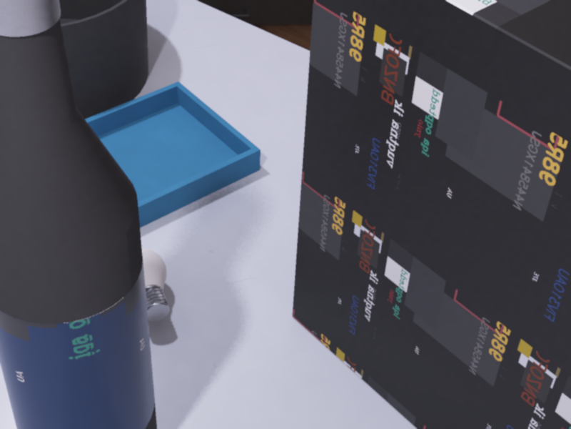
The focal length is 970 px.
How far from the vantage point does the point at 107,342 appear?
0.453m

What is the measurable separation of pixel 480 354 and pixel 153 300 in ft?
0.711

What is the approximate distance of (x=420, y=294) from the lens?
515 millimetres

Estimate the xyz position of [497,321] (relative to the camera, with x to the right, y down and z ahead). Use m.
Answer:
(0.104, 0.052, 0.475)

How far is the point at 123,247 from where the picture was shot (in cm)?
42.7

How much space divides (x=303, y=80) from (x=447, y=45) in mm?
423

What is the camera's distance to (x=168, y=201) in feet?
2.291

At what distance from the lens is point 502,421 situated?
0.508 meters

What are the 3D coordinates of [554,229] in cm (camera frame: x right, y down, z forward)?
(11.6, 0.7, 41.8)

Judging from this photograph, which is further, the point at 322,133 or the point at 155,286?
the point at 155,286

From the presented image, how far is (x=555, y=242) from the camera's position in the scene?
0.421 m

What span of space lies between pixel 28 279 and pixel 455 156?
198mm

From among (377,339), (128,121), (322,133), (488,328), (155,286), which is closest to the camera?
(488,328)

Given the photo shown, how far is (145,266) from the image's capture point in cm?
62.5

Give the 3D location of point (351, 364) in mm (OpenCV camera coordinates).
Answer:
(41, 93, 604)

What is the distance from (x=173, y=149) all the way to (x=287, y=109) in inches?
4.28

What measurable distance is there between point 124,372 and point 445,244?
0.170m

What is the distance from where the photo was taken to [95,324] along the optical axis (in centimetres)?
44.0

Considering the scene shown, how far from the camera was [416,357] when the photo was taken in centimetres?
54.4

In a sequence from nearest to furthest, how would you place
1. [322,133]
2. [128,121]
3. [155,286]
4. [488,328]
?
[488,328], [322,133], [155,286], [128,121]

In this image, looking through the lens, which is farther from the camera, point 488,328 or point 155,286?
point 155,286

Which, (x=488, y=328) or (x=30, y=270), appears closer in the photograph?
(x=30, y=270)

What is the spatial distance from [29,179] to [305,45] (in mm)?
2124
